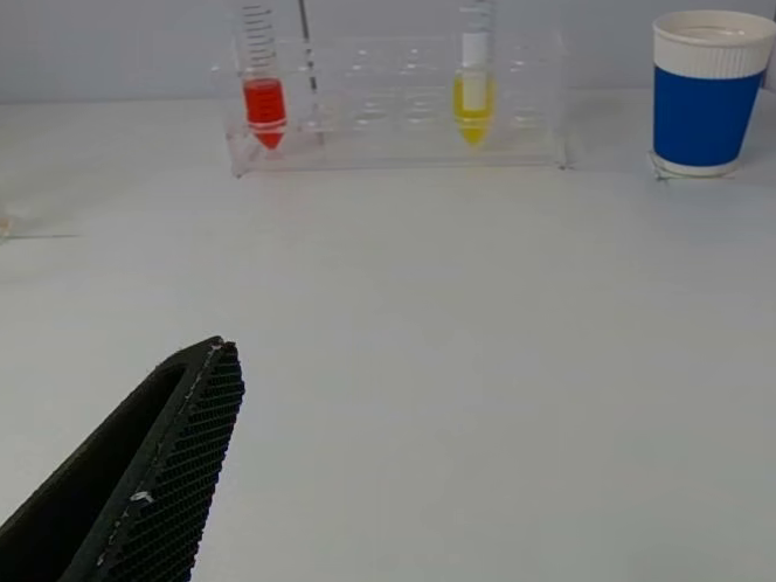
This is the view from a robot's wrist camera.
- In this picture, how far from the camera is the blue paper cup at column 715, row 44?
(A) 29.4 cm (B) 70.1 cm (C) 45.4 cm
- (C)
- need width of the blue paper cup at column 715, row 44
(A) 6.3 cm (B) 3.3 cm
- (A)
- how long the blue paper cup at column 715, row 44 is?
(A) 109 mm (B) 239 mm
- (A)
